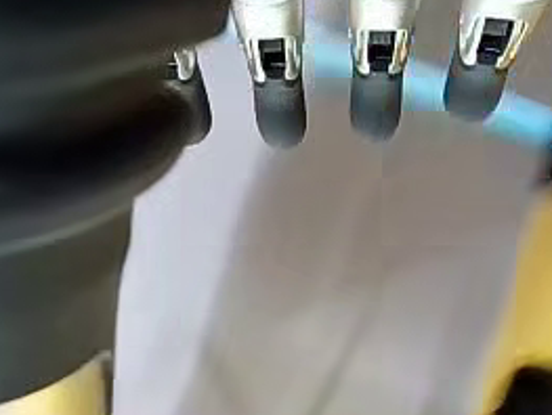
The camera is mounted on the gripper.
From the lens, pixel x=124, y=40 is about 6.2 centimeters away.
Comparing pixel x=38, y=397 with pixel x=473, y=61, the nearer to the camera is pixel x=38, y=397.
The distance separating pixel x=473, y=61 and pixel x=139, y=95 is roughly 12.6 centimeters.
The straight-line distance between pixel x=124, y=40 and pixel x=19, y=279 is 2.7 centimeters.
